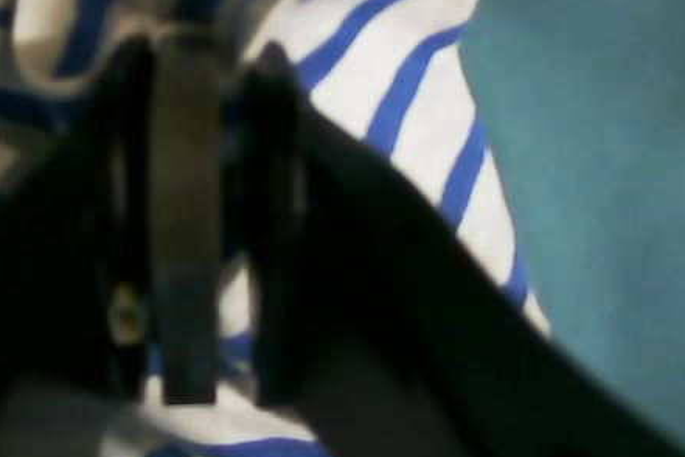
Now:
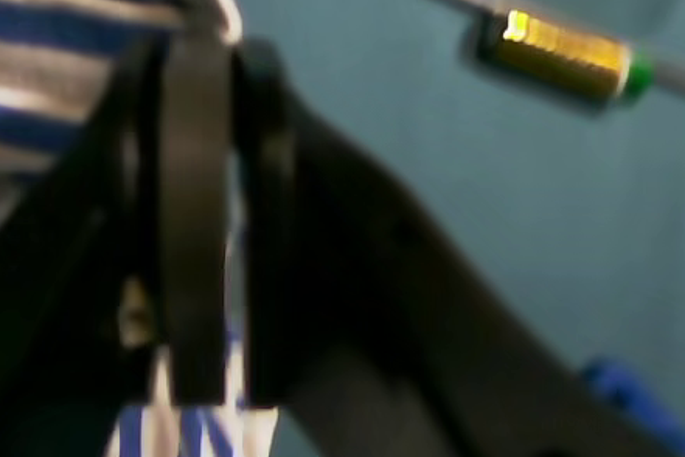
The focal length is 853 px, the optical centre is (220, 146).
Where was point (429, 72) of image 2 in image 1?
out of view
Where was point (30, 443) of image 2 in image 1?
on the gripper
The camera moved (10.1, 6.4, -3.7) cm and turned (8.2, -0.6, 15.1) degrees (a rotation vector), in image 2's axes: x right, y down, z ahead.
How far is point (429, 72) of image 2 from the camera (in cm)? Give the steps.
Match in image 1: out of view, so can't triangulate
Depth by eye ≈ 24.5 cm
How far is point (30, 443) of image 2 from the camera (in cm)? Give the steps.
Match in image 1: it moves with the camera, so can't triangulate
Depth by eye ≈ 7.1 cm
